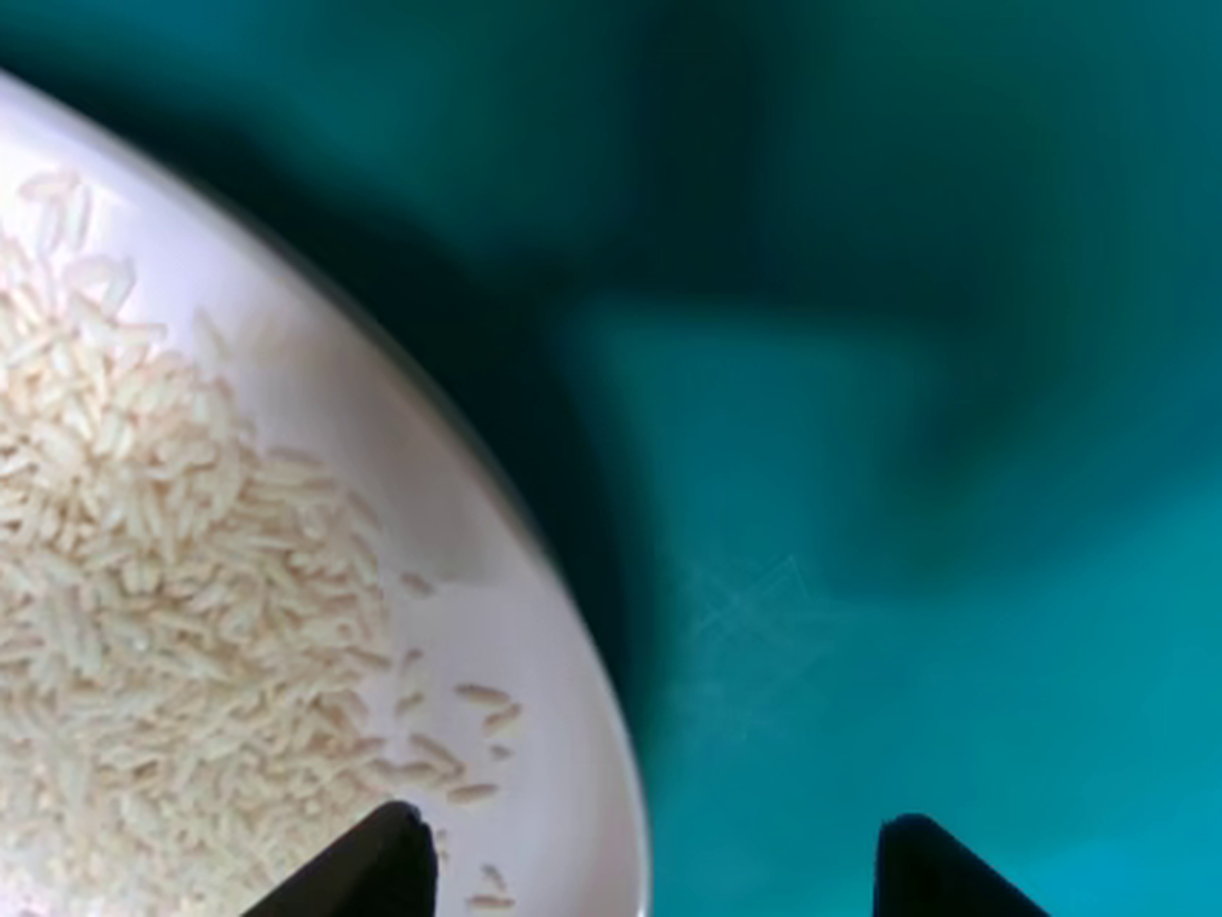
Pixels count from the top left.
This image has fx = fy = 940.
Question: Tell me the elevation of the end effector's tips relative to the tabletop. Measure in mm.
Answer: roughly 31 mm

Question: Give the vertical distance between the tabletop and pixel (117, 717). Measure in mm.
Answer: roughly 15 mm

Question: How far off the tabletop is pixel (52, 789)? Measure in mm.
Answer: roughly 17 mm

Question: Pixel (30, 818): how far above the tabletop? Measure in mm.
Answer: roughly 17 mm

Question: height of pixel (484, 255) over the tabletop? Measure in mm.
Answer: roughly 0 mm

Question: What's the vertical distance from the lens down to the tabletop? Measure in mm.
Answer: roughly 97 mm

